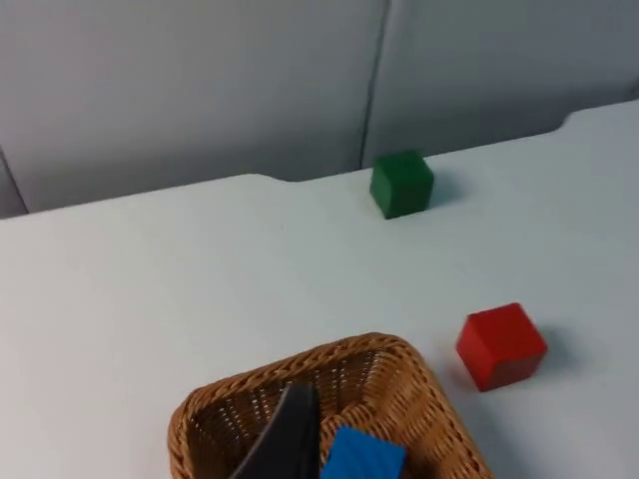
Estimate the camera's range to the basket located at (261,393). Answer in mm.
466
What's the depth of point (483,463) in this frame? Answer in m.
0.424
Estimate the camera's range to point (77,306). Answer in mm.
581
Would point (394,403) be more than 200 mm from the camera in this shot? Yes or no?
Yes.
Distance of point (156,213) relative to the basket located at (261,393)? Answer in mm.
282
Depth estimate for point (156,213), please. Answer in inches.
26.1
